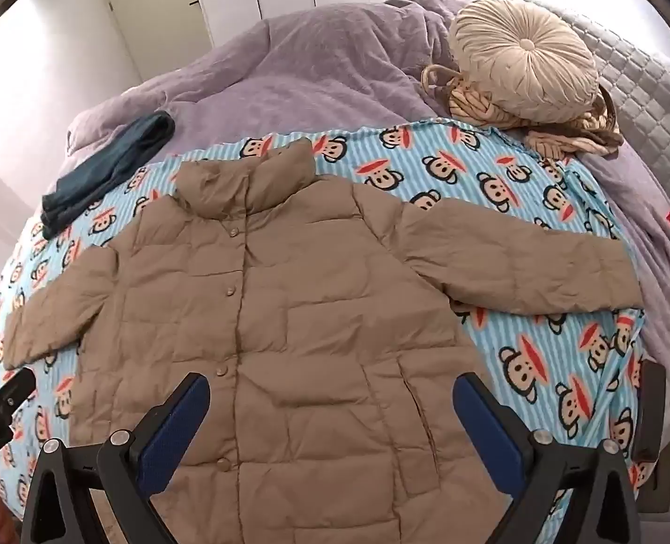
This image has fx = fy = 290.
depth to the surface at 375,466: 21.5 centimeters
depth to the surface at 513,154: 47.5 centimeters
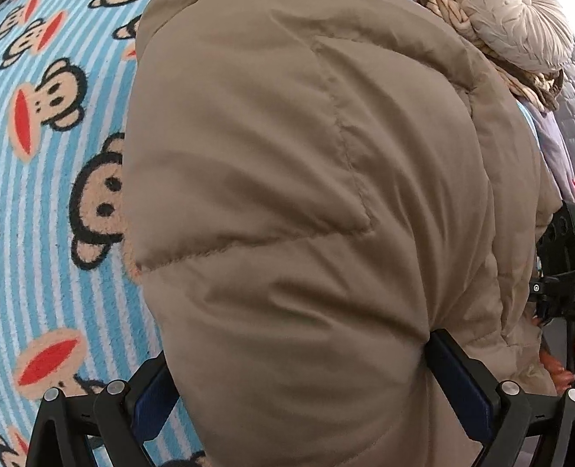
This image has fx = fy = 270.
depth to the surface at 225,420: 6.2 centimeters
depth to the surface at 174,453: 11.2 centimeters
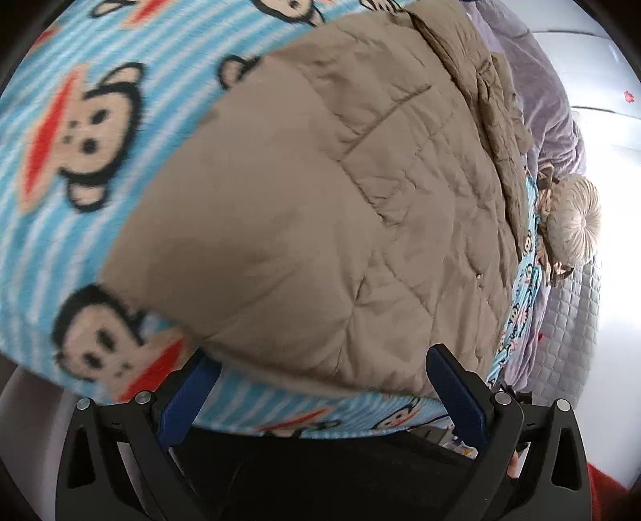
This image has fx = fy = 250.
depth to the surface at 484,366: 35.6 centimeters
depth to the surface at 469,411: 6.3 centimeters
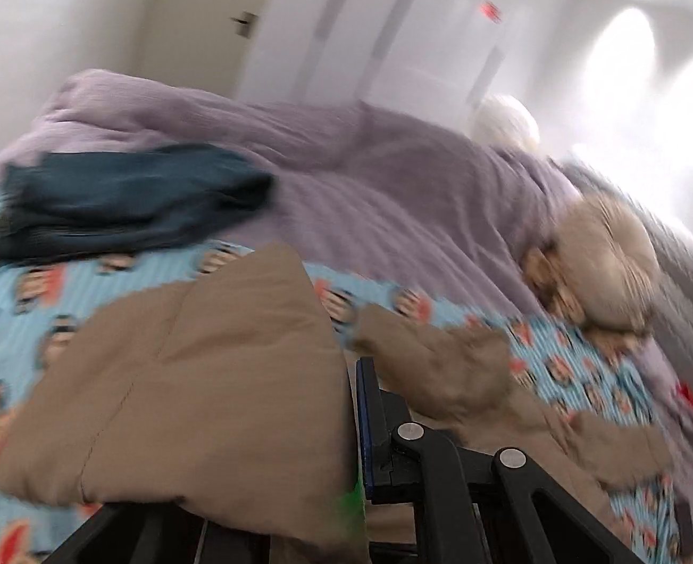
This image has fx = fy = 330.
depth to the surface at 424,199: 77.5 centimeters
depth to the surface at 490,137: 179.8 centimeters
